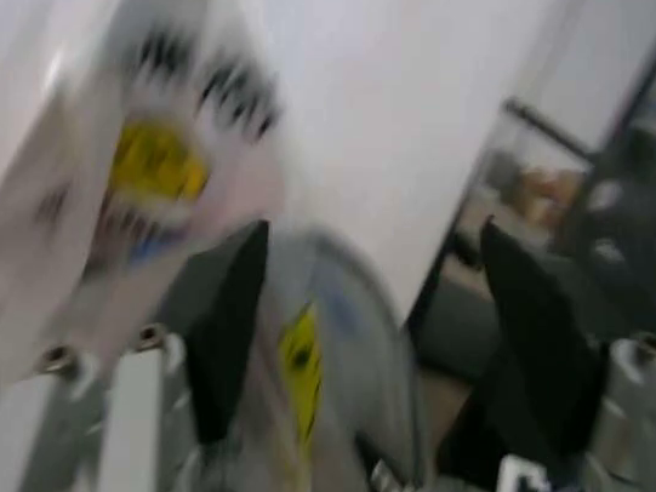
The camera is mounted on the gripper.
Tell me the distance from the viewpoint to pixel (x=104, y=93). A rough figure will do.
roughly 30 cm
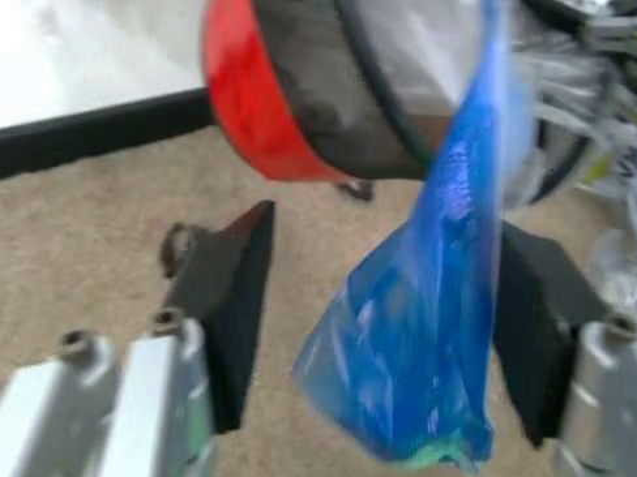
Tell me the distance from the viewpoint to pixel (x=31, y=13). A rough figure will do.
roughly 41 cm
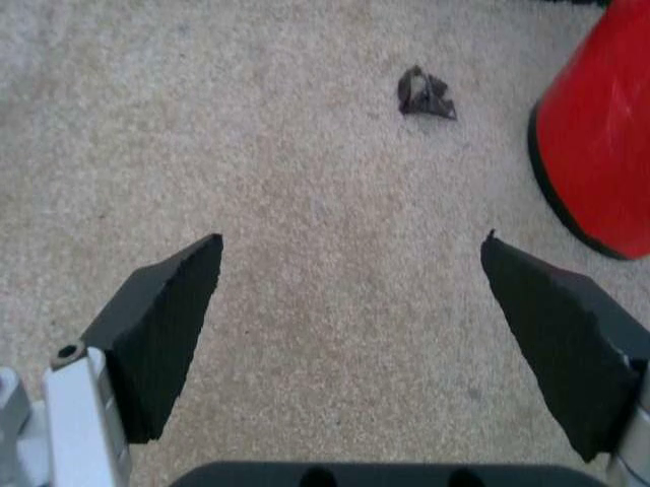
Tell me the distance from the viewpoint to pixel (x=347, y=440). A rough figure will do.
roughly 26 cm
